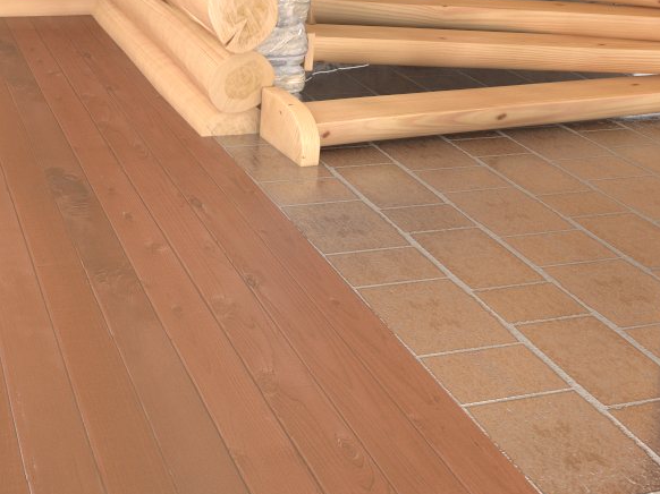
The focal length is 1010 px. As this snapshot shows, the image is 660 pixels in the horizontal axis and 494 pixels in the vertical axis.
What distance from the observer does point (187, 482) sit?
2710 mm

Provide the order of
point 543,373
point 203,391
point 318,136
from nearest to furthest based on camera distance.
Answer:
point 203,391 → point 543,373 → point 318,136

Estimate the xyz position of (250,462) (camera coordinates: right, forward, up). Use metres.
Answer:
(-0.22, 2.82, -0.61)

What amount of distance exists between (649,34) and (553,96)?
3.12 ft

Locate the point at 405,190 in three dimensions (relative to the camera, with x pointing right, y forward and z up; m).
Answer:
(0.36, 4.84, 0.27)

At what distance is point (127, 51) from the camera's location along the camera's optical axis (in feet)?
22.1

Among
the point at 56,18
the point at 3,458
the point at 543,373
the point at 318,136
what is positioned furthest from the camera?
the point at 56,18

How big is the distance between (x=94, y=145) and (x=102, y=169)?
0.35 metres

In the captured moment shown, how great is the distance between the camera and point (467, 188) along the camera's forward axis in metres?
4.94

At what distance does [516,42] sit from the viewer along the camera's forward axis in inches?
235

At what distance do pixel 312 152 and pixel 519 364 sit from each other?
193cm

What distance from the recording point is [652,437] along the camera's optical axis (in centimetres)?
313

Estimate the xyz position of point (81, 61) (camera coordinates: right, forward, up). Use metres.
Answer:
(-1.64, 6.53, 1.23)

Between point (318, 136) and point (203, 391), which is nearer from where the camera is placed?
point (203, 391)

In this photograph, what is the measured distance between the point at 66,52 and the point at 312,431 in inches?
178

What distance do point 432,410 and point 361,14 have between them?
11.7 ft

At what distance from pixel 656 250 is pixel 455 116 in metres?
1.43

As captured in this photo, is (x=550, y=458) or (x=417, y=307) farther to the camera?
(x=417, y=307)

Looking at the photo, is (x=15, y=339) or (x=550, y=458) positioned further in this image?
(x=15, y=339)

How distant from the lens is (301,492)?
2.72m

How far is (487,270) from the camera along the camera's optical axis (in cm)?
411

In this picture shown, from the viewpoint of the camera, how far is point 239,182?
4.76 metres

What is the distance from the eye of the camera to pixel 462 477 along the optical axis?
2855mm
